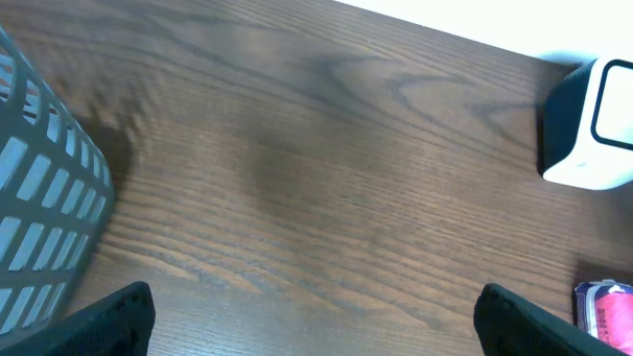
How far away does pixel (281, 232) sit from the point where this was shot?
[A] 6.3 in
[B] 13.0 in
[B] 13.0 in
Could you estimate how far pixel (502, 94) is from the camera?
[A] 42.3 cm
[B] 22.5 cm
[A] 42.3 cm
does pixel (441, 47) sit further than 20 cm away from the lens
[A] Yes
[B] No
[A] Yes
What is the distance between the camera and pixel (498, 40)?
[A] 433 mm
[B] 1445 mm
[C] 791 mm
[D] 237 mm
[A] 433 mm
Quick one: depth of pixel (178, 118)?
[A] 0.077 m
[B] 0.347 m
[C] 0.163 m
[B] 0.347 m
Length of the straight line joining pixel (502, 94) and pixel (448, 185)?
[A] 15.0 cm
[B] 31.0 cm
[A] 15.0 cm
